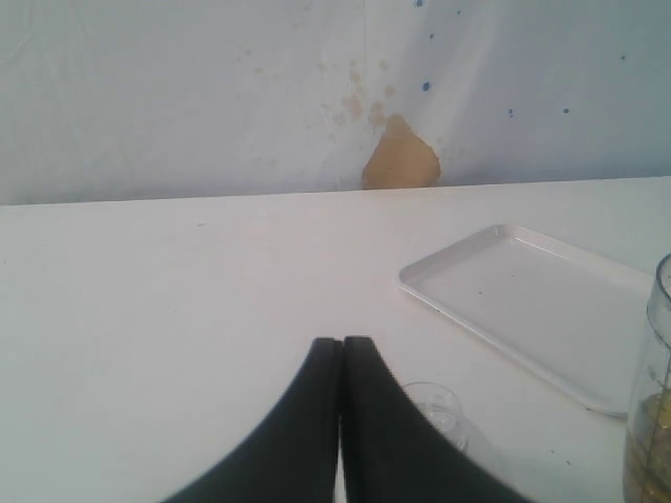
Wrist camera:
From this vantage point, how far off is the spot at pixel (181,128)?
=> approx. 72.0 cm
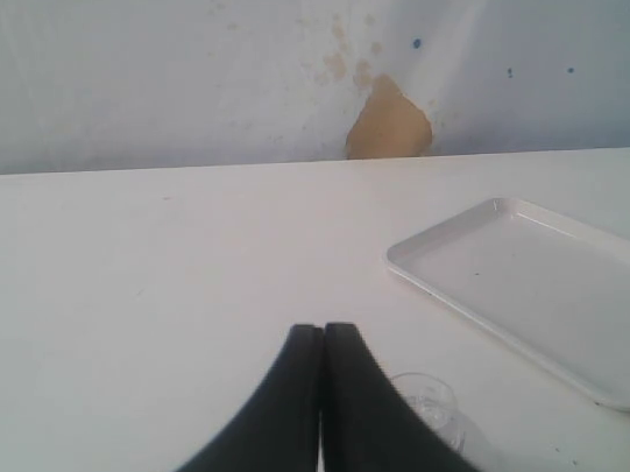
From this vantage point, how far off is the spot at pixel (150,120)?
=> approx. 73.3 cm
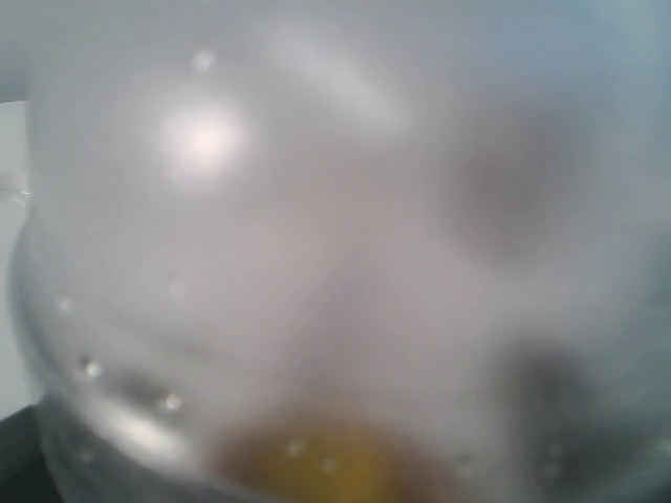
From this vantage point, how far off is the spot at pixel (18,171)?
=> approx. 36.7 cm
